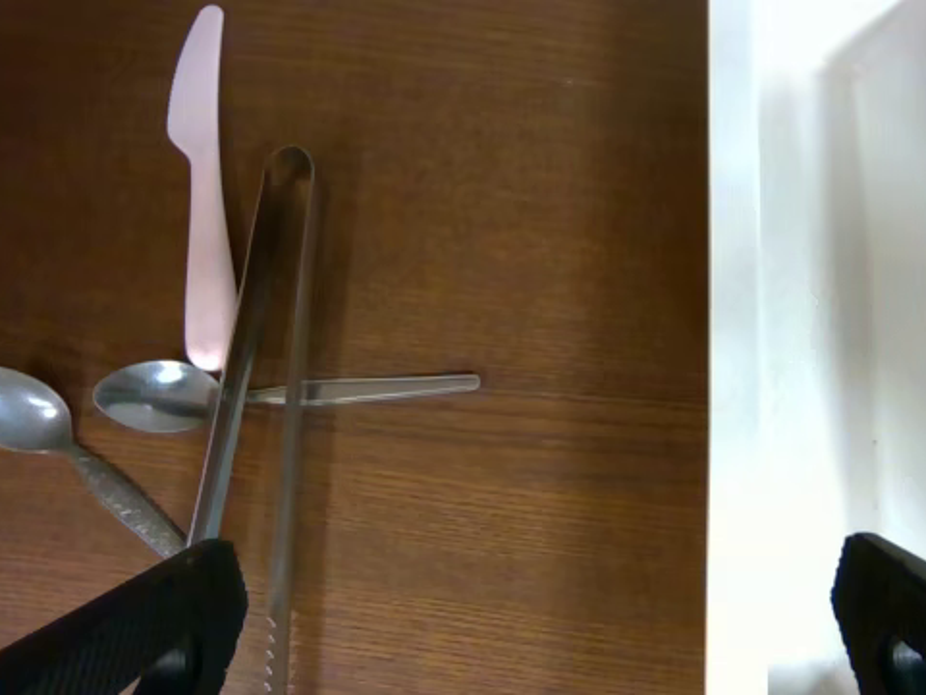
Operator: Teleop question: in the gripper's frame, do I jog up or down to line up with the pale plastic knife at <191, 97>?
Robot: Up.
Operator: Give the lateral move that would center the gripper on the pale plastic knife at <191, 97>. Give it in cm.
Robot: Left: 15.7 centimetres.
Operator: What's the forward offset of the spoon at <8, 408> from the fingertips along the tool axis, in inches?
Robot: Around 4.8 inches.
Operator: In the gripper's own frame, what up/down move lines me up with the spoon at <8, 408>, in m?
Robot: Down: 0.046 metres.
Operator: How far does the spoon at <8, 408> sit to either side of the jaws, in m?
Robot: Left: 0.194 metres.
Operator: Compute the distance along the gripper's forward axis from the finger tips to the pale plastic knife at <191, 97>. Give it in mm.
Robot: Around 227 millimetres.
